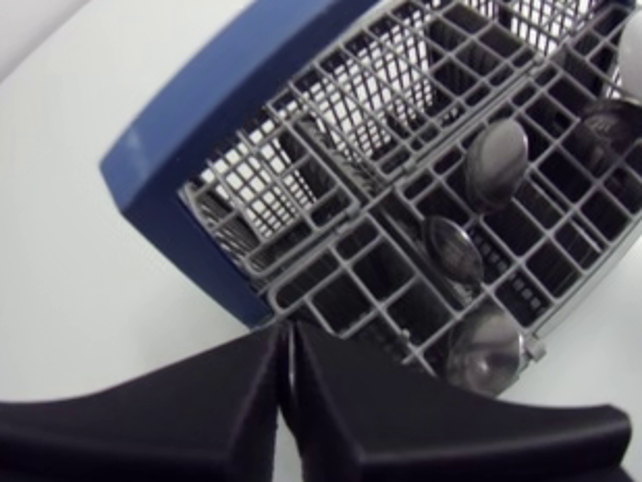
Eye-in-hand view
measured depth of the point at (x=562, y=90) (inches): 6.4
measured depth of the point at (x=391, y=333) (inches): 6.0
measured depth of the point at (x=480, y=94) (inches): 6.8
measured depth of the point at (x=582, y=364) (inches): 9.1
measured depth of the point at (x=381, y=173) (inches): 6.6
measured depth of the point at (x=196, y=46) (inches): 15.6
